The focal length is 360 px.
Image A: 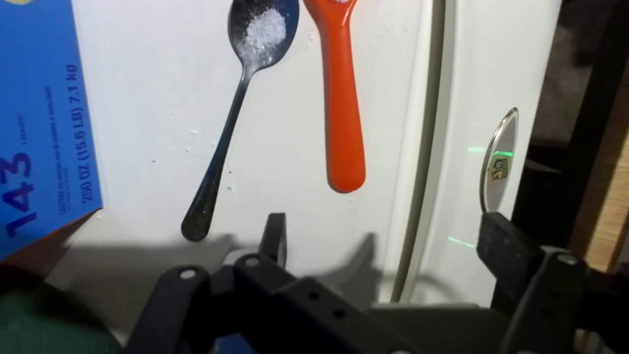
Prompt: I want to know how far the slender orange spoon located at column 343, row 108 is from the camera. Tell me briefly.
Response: About 22.0 centimetres.

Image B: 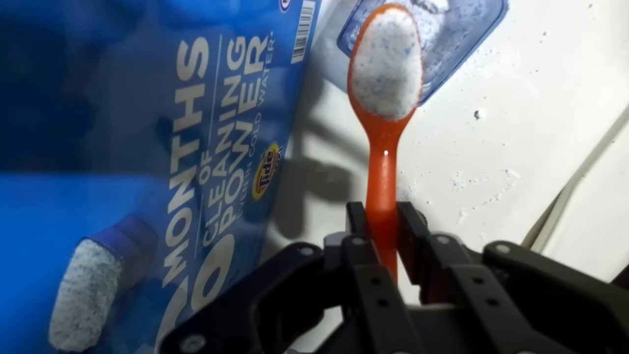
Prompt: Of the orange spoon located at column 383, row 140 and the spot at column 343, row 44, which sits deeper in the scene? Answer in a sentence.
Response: It would be the spot at column 343, row 44.

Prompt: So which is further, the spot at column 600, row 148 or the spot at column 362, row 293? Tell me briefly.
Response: The spot at column 600, row 148, I'd say.

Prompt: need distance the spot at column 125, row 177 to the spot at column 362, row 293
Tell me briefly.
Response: Around 9.2 centimetres, point to point.

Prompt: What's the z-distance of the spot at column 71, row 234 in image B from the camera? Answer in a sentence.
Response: It's about 11.3 centimetres away.

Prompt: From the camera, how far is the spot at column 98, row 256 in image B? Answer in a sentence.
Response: I'd say 12.8 centimetres.

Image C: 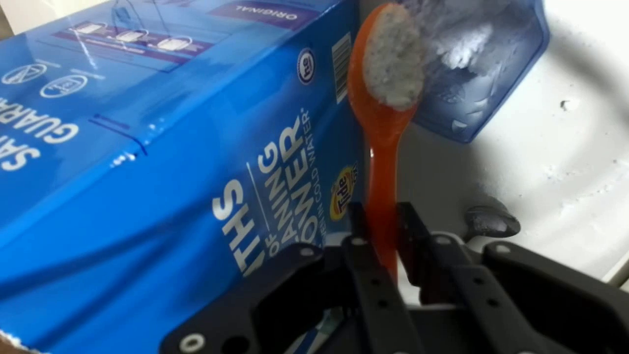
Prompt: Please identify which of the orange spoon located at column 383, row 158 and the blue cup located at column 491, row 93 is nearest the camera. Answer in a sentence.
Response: The orange spoon is the nearer one.

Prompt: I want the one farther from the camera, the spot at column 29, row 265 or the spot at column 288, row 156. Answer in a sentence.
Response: The spot at column 288, row 156 is the farther one.

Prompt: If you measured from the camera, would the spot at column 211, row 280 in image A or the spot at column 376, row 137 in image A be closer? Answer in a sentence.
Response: The closer one is the spot at column 211, row 280 in image A.

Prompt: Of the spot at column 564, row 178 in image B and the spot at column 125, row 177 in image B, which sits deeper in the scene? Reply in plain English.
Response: The spot at column 564, row 178 in image B, I'd say.

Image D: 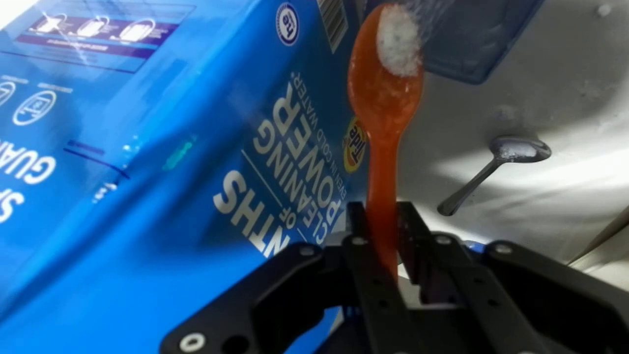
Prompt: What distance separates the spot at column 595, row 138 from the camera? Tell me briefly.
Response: Approximately 24.4 centimetres.

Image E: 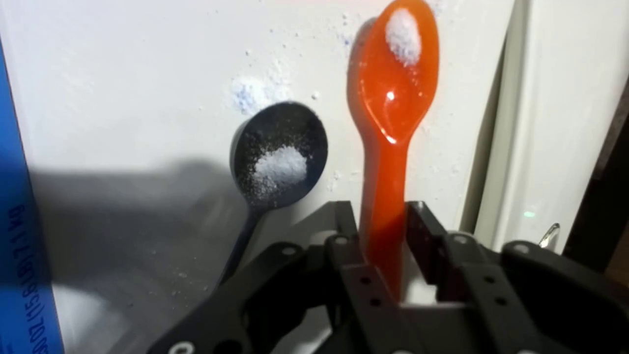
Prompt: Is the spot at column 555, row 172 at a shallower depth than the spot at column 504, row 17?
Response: No.

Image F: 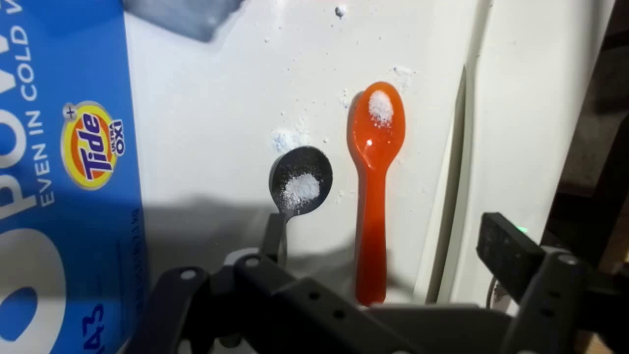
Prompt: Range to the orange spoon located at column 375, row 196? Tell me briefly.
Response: Roughly 23.7 centimetres.

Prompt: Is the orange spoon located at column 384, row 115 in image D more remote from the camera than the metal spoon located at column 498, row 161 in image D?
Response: No.

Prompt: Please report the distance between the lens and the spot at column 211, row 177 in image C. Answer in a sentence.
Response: It's about 15.9 centimetres away.

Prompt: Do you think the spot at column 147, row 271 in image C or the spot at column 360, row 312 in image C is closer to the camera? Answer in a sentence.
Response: The spot at column 360, row 312 in image C is nearer the lens.

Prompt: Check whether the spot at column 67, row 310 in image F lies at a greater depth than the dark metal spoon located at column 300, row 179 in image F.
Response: No.

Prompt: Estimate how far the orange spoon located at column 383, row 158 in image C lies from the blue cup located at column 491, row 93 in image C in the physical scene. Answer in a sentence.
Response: It's about 7.9 centimetres.

